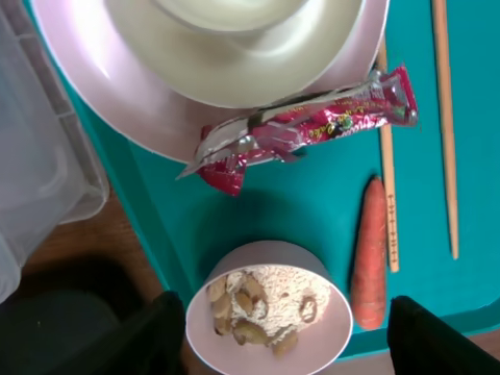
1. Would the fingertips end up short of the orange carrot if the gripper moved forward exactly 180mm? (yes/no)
no
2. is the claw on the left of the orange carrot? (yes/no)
yes
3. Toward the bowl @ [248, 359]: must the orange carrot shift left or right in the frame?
left
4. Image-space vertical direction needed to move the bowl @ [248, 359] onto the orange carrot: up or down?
up
